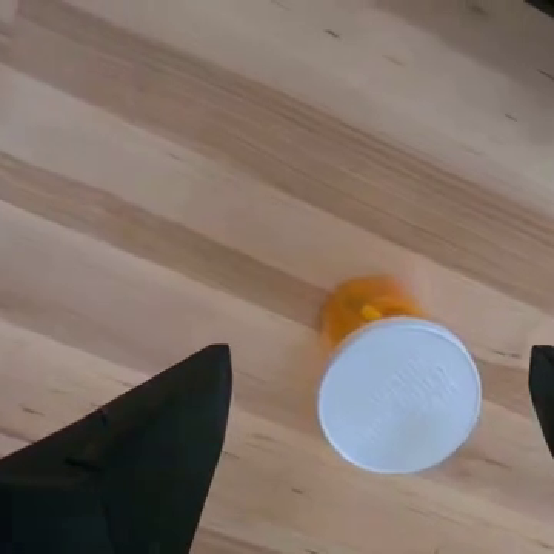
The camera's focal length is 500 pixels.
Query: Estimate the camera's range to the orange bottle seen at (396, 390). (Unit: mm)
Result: Depth: 136 millimeters.
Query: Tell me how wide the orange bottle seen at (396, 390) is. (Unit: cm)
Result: Best guess: 4.2 centimeters.
